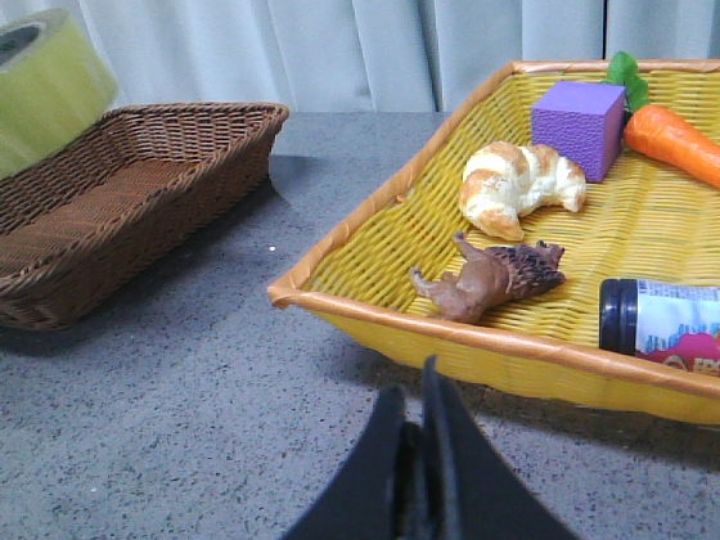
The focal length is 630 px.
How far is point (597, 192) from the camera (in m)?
0.513
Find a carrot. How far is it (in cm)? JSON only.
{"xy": [693, 157], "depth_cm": 48.7}
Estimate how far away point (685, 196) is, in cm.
49.0
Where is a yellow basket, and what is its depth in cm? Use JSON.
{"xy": [386, 311], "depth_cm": 31.2}
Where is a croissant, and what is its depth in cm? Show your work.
Pixel: (514, 187)
Edges: (461, 186), (584, 199)
Size in the image = √((584 - 461)² + (199 - 186)²) = 124 px
True size ≈ 9.5 cm
Distance = focal length × true size / size in the image = 630 × 9.5 / 124 = 48.3 cm
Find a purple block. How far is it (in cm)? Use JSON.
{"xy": [579, 126], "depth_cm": 49.9}
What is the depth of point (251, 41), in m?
0.820
